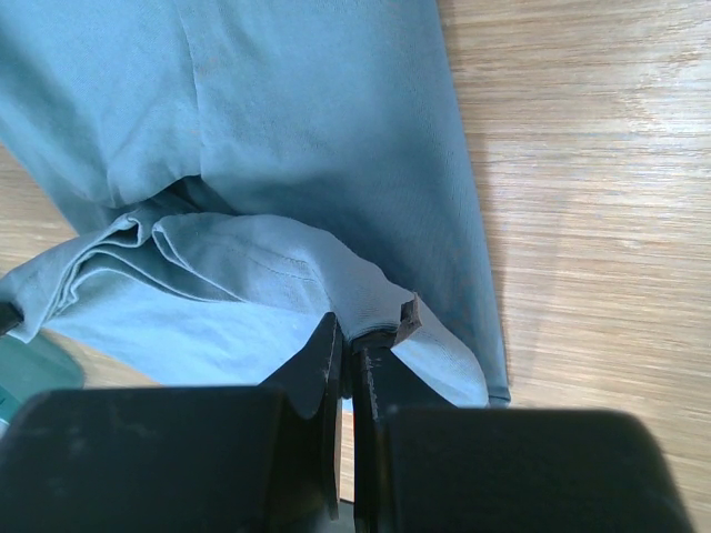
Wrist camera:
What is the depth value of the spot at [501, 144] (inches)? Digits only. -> 6.5
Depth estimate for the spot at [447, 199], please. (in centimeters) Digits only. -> 17.3
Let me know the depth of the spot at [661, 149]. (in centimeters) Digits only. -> 14.7
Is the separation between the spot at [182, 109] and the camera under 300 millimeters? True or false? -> True
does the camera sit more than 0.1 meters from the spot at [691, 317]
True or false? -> True
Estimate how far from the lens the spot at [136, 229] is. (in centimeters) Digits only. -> 20.2
